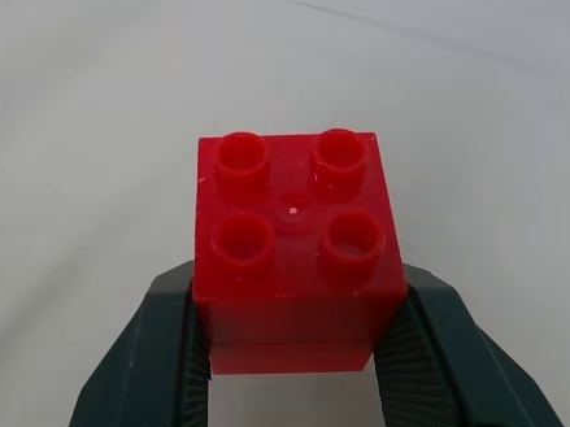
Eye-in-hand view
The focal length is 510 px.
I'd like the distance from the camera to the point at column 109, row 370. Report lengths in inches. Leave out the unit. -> 2.4
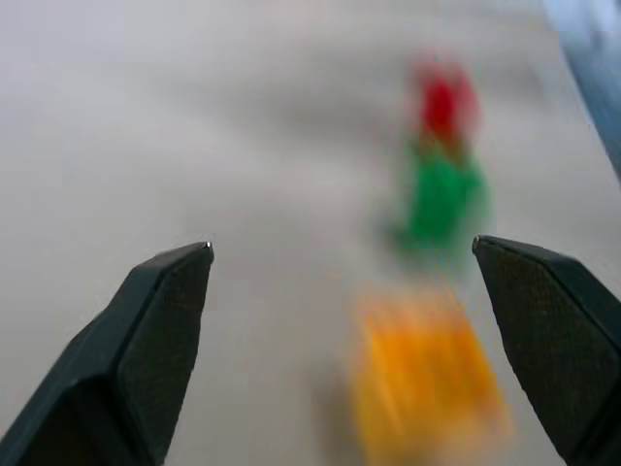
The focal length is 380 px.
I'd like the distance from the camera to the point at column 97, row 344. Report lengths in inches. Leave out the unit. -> 2.4
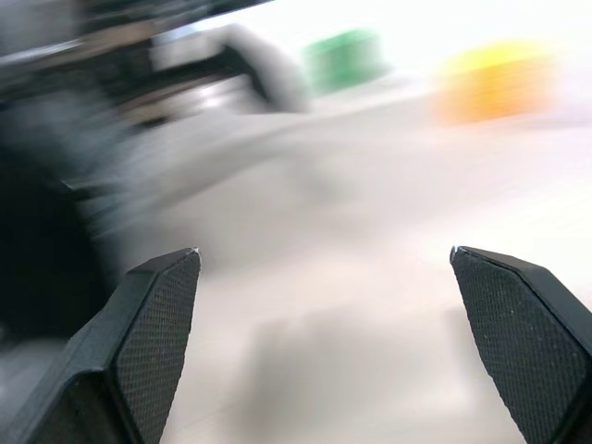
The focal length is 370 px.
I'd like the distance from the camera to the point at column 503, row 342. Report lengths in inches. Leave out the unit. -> 3.0
